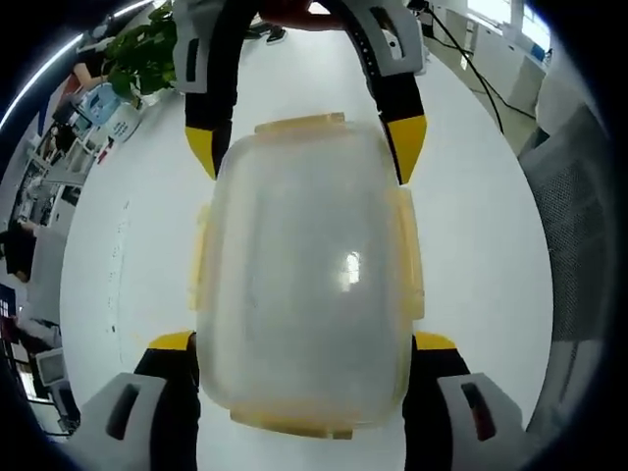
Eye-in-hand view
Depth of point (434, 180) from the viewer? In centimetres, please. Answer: 16.8cm
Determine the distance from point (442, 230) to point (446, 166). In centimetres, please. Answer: 7.3cm
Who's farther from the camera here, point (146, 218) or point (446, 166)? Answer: point (146, 218)
